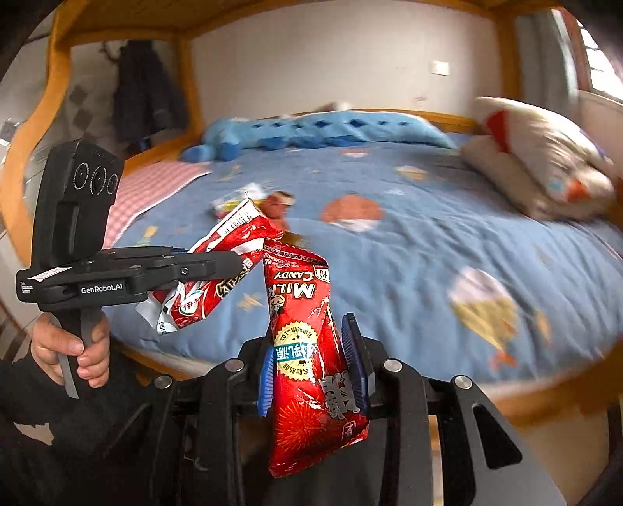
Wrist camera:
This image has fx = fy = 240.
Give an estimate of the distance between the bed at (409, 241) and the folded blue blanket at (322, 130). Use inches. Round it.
roughly 37 inches
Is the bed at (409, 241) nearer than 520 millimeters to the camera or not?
yep
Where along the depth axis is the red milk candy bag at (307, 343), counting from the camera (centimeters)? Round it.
roughly 9 centimeters
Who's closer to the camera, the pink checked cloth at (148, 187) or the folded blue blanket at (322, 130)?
the pink checked cloth
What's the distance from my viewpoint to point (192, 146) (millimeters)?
roughly 1268 millimeters
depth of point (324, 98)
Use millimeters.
roughly 1139 millimeters
